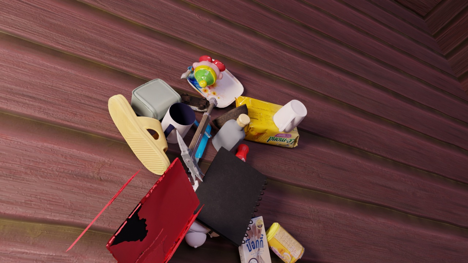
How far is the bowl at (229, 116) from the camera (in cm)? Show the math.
Edge pixels: (212, 126), (247, 108)
True span ≈ 12.5 cm
Span in pixels = √((247 - 212)² + (126 - 108)²) = 39 px
Focal length ≈ 340 px
Distance from the camera = focal length · true span / span in pixels = 340 · 12.5 / 39 = 109.0 cm
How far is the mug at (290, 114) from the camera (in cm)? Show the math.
Edge pixels: (277, 127), (303, 104)
True span ≈ 11.6 cm
Span in pixels = √((303 - 277)² + (127 - 104)²) = 35 px
Distance from the camera = focal length · true span / span in pixels = 340 · 11.6 / 35 = 112.7 cm
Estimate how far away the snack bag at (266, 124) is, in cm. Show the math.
Edge pixels: (236, 98), (297, 145)
True span ≈ 26.9 cm
Span in pixels = √((297 - 236)² + (145 - 98)²) = 77 px
Distance from the camera = focal length · true span / span in pixels = 340 · 26.9 / 77 = 118.8 cm
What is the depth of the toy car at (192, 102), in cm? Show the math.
Edge pixels: (180, 97), (209, 104)
True span ≈ 9.5 cm
Span in pixels = √((209 - 180)² + (104 - 97)²) = 30 px
Distance from the camera = focal length · true span / span in pixels = 340 · 9.5 / 30 = 107.7 cm
